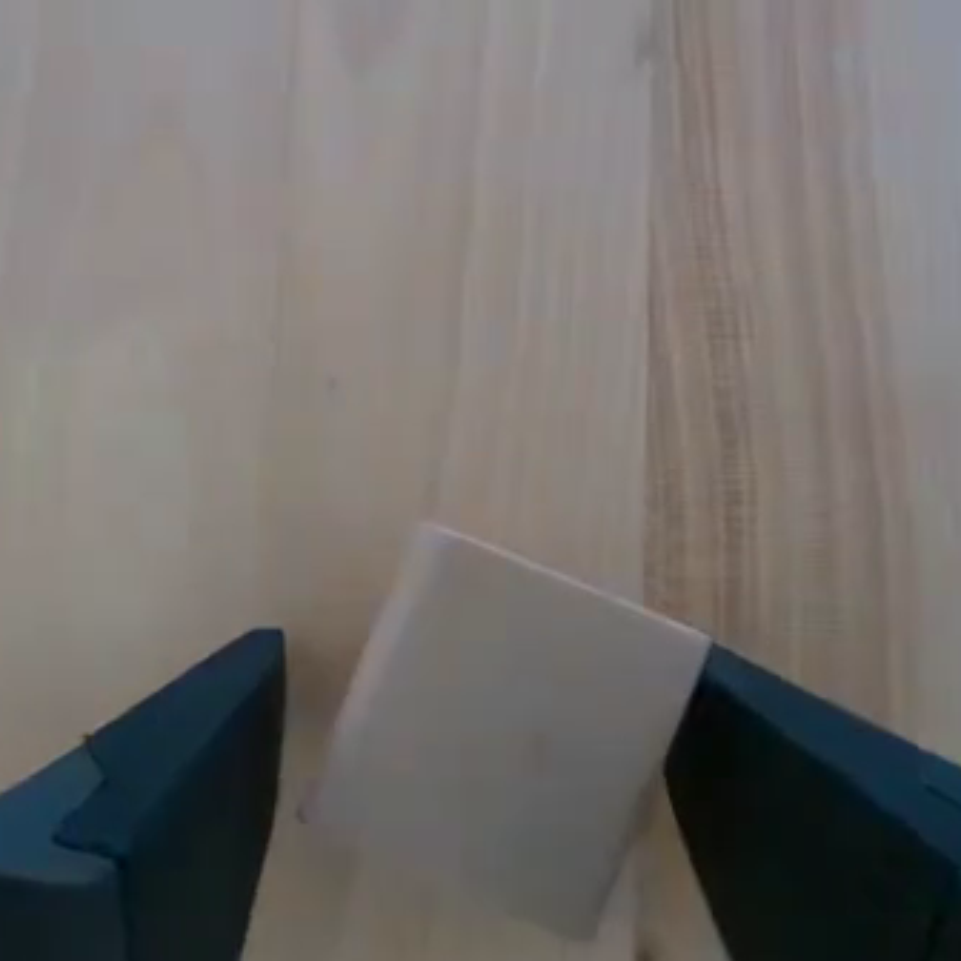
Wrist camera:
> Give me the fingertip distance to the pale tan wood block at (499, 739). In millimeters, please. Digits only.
17
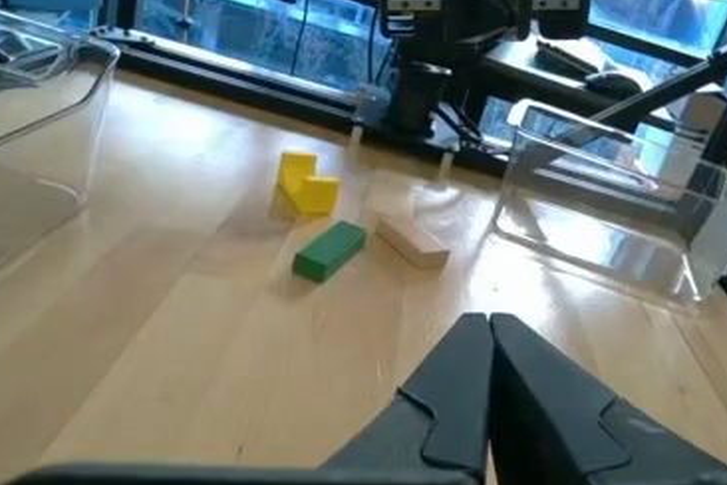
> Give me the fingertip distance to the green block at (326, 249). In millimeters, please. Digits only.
369
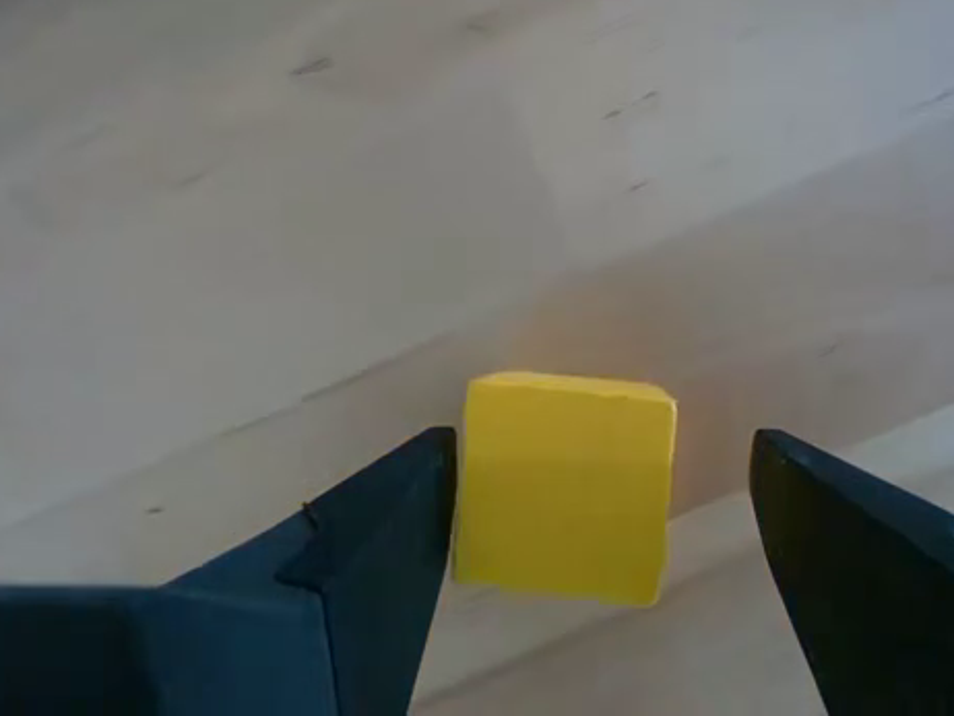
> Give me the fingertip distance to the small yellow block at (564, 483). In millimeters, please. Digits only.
10
